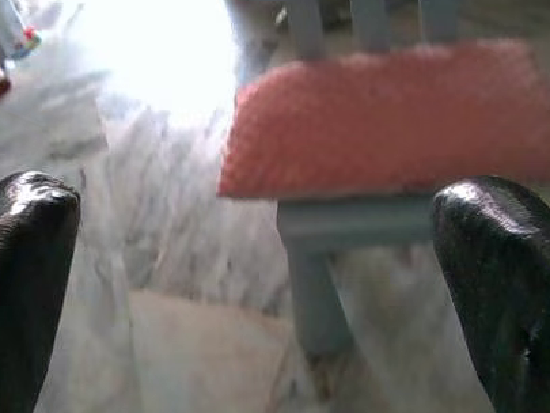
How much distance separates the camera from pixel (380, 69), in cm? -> 74.4 cm.
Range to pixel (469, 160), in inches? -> 25.0 in.
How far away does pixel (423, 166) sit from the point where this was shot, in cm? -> 64.5 cm.
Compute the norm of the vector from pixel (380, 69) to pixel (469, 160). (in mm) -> 185 mm.
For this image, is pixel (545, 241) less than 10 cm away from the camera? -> Yes.
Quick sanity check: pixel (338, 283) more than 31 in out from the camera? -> Yes.
